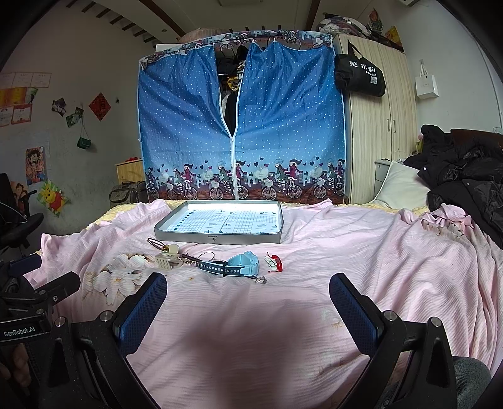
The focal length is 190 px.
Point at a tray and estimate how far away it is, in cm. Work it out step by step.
Position in the image: (220, 222)
Endpoints: (159, 221), (283, 222)
Apparent span = sqrt((283 - 159)**2 + (222 - 221)**2) = 124 px
Physical span ~ 37.7 cm
Depth = focal length * physical span / apparent span = 190 * 37.7 / 124 = 57.8 cm
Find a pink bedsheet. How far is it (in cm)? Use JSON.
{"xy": [224, 343], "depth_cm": 20.3}
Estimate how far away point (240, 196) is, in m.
1.321
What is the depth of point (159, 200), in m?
0.662
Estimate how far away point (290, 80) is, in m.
1.008
